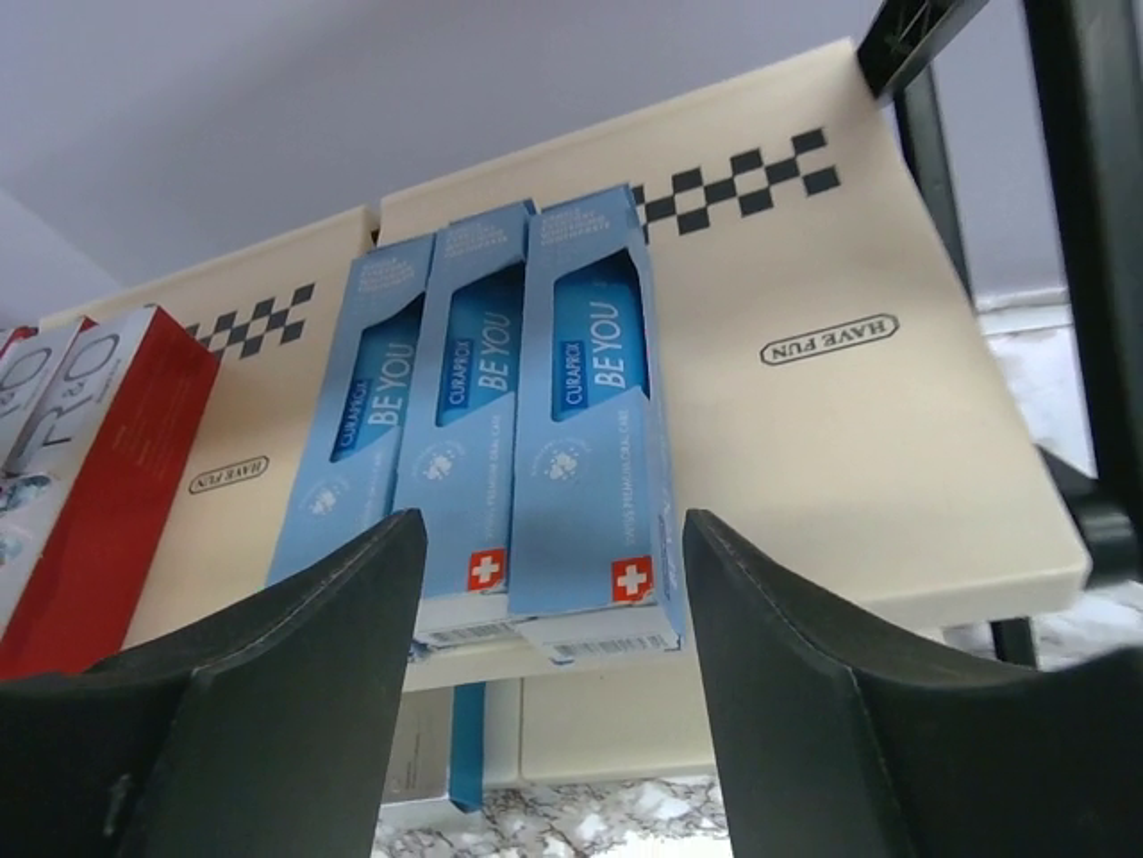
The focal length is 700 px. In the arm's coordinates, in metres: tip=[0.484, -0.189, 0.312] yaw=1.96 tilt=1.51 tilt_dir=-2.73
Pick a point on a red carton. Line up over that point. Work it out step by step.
Red carton: pixel (104, 442)
Spot straight below the gripper: (575, 565)
Error right in the image ≈ -0.190 m
Error up in the image ≈ 0.080 m
Image right, in the arm's axes = (cos(yaw), sin(yaw)) = (cos(1.96), sin(1.96)) = (-0.379, 0.925)
Image up, in the arm's axes = (-sin(yaw), cos(yaw)) = (-0.925, -0.379)
Move = error right · image right + error up · image up = -0.190 · (-0.379, 0.925) + 0.080 · (-0.925, -0.379) = (-0.002, -0.206) m
Target = tip + move = (0.484, -0.189) + (-0.002, -0.206) = (0.482, -0.395) m
Distance to move = √((-0.002)² + (-0.206)²) = 0.206 m
Lined up to begin with (within 0.02 m)? 0.206 ≥ 0.02, so no
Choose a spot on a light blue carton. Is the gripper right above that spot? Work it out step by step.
Light blue carton: pixel (593, 594)
Spot straight below the gripper: (575, 565)
Error right in the image ≈ 0.005 m
Error up in the image ≈ -0.009 m
Image right, in the arm's axes = (cos(yaw), sin(yaw)) = (cos(1.96), sin(1.96)) = (-0.379, 0.925)
Image up, in the arm's axes = (-sin(yaw), cos(yaw)) = (-0.925, -0.379)
Move = error right · image right + error up · image up = 0.005 · (-0.379, 0.925) + (-0.009) · (-0.925, -0.379) = (0.006, 0.008) m
Target = tip + move = (0.484, -0.189) + (0.006, 0.008) = (0.490, -0.181) m
Distance to move = √(0.006² + 0.008²) = 0.010 m
Lined up (within 0.02 m)? 0.010 < 0.02, so yes
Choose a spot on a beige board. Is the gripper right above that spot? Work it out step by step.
Beige board: pixel (283, 285)
Spot straight below the gripper: (575, 565)
Error right in the image ≈ -0.166 m
Error up in the image ≈ 0.193 m
Image right, in the arm's axes = (cos(yaw), sin(yaw)) = (cos(1.96), sin(1.96)) = (-0.379, 0.925)
Image up, in the arm's axes = (-sin(yaw), cos(yaw)) = (-0.925, -0.379)
Move = error right · image right + error up · image up = -0.166 · (-0.379, 0.925) + 0.193 · (-0.925, -0.379) = (-0.116, -0.227) m
Target = tip + move = (0.484, -0.189) + (-0.116, -0.227) = (0.368, -0.416) m
Distance to move = √((-0.116)² + (-0.227)²) = 0.255 m
Lined up (within 0.02 m)? 0.255 ≥ 0.02, so no
